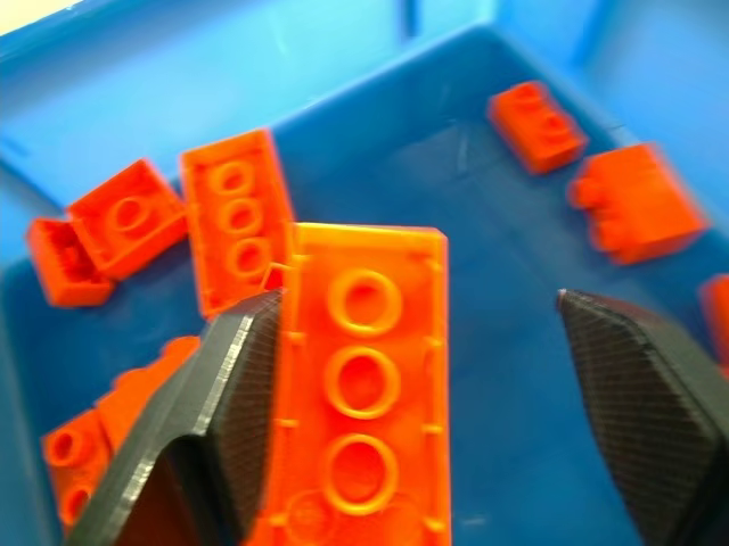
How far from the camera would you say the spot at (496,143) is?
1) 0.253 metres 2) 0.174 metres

2

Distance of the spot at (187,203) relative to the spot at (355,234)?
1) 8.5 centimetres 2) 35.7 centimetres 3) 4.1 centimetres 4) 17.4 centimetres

1

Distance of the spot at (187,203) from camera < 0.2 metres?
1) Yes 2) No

1

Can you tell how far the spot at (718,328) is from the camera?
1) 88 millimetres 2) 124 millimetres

2

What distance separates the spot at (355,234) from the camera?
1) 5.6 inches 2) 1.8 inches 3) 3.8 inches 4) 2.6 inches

3

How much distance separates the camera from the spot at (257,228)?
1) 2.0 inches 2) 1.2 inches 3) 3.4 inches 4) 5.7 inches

4

